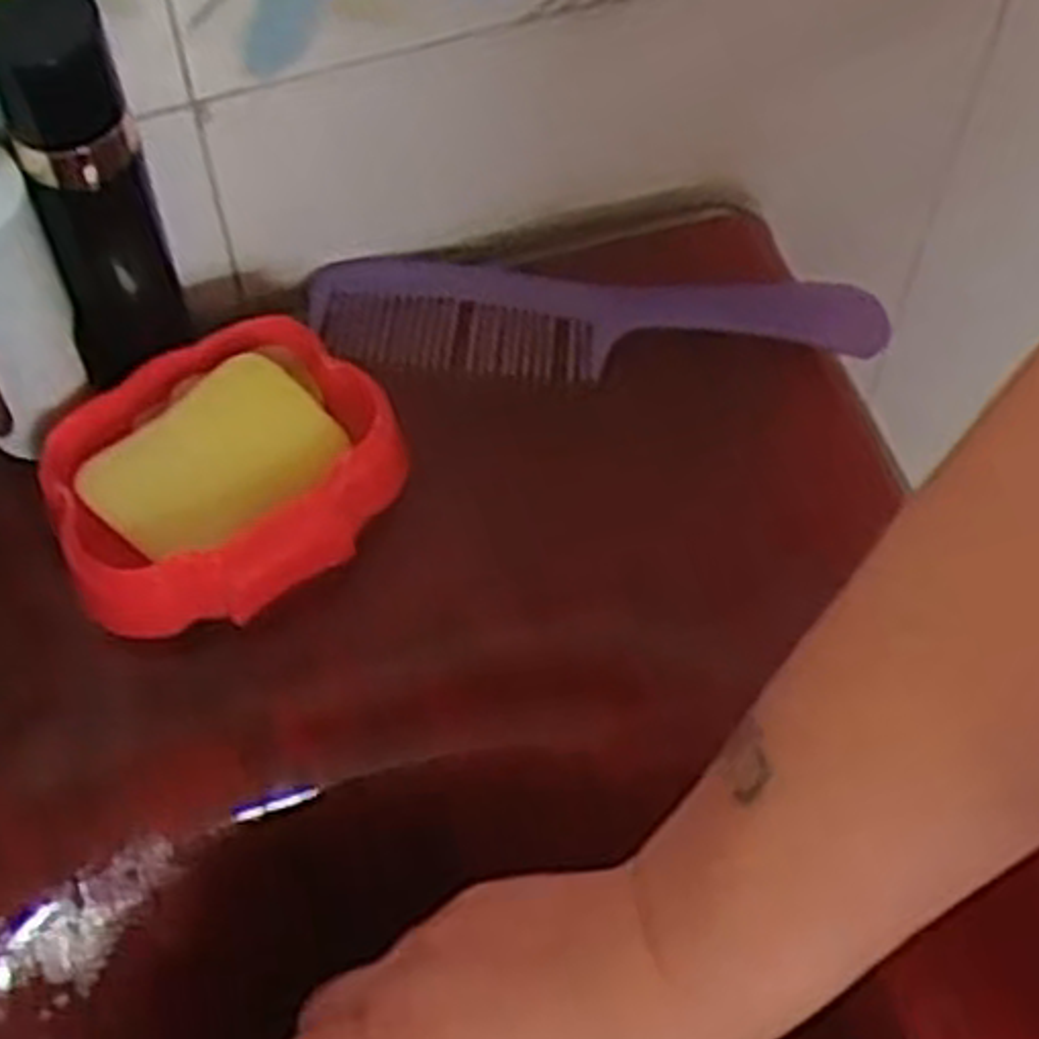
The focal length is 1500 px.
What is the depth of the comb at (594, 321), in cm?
55.3
